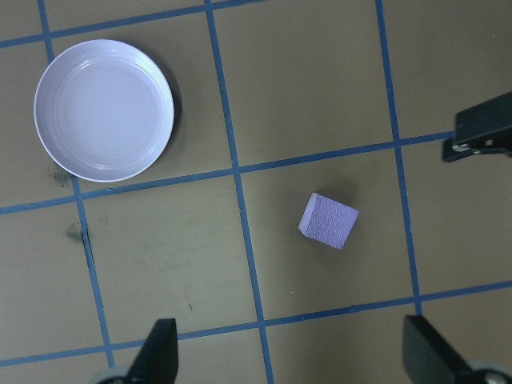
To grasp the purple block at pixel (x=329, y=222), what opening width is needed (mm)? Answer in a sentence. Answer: The width of the purple block at pixel (x=329, y=222) is 68 millimeters.
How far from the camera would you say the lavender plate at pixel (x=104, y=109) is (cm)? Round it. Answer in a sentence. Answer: The camera sees the lavender plate at pixel (x=104, y=109) at a depth of 54 centimeters.
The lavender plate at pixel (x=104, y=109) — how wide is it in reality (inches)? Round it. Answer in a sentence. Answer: Edge to edge, the lavender plate at pixel (x=104, y=109) spans 8 inches.
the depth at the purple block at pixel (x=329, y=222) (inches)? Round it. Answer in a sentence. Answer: Measured from the camera, the purple block at pixel (x=329, y=222) is 19 inches away.
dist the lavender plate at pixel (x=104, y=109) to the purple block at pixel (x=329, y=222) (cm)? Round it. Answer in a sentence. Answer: The real-world distance between the lavender plate at pixel (x=104, y=109) and the purple block at pixel (x=329, y=222) is approximately 36 centimeters.
